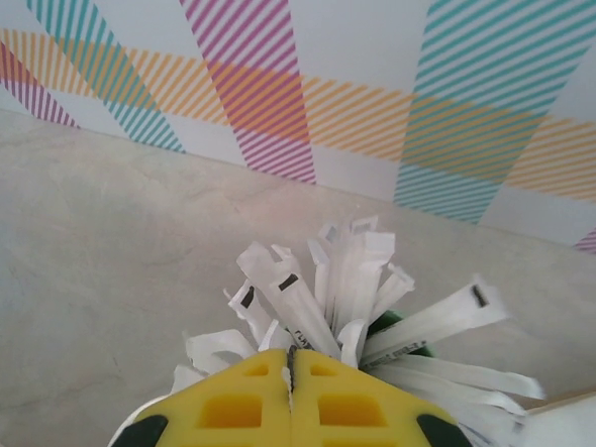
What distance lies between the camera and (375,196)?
43.7 cm

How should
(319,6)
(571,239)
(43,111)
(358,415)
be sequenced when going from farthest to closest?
(43,111) → (571,239) → (319,6) → (358,415)

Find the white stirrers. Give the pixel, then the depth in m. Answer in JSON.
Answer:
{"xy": [339, 272], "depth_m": 0.189}

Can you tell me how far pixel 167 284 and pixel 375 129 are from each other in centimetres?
27.0

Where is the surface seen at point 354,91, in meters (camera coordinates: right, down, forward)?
(0.043, -0.102, 0.308)

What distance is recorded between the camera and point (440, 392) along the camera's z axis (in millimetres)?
166

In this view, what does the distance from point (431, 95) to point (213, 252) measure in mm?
273

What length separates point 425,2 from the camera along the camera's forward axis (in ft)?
0.747

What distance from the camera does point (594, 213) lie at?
0.341 m

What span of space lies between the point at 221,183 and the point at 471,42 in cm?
31.3

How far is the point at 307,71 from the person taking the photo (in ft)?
1.004

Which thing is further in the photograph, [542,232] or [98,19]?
[542,232]

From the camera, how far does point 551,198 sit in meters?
0.342

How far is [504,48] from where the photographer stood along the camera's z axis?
237mm

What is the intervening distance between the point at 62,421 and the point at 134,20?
0.380m

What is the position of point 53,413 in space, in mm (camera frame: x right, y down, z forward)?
(-244, 190, 384)

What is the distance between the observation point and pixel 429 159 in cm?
35.1

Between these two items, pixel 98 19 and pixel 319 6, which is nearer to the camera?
pixel 319 6
